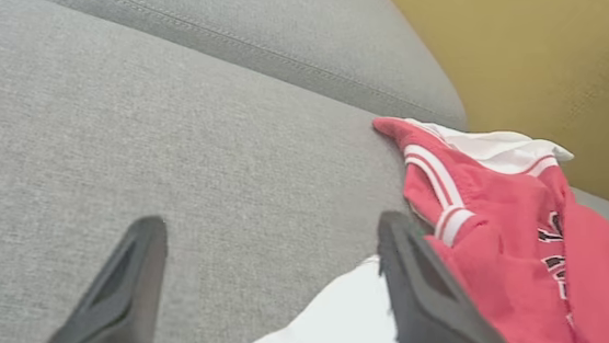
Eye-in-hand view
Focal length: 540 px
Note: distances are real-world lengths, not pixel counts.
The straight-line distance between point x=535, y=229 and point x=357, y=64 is three hundred fifty-nine millimetres.
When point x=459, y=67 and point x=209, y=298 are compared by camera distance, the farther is point x=459, y=67.
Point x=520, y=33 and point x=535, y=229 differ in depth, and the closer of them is point x=535, y=229.
